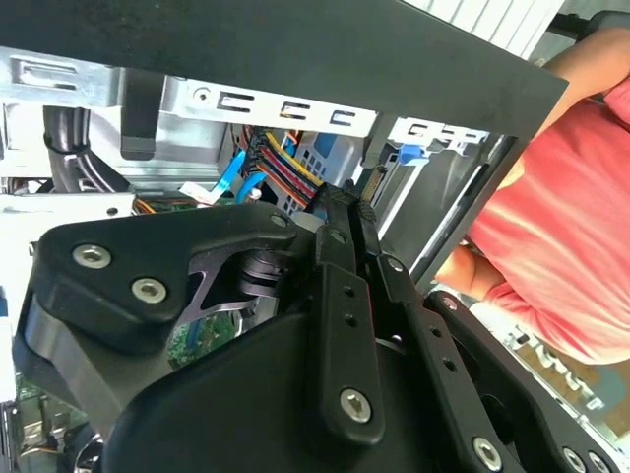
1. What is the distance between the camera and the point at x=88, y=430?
35.8 cm
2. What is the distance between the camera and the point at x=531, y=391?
8.9 cm
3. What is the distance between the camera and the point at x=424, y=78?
15.1 cm
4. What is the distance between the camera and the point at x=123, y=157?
10.9 cm
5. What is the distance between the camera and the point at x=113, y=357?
6.6 cm
